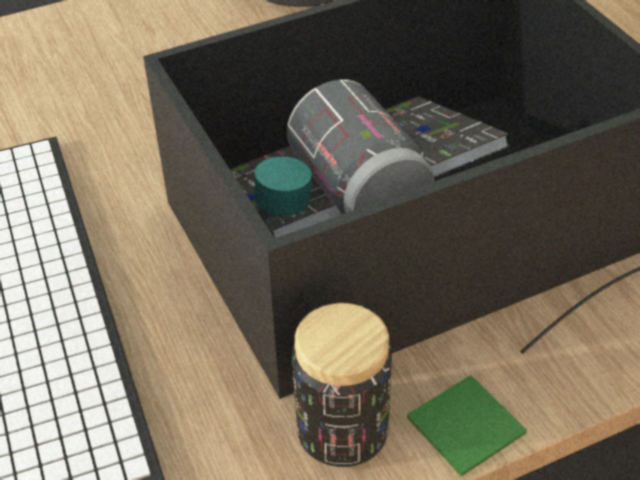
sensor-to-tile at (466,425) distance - 81.0cm.
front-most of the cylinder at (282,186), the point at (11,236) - The cylinder at (282,186).
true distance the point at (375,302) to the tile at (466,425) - 11.9cm.
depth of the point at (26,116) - 110.4cm.
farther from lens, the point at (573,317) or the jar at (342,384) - The point at (573,317).
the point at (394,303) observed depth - 82.4cm.
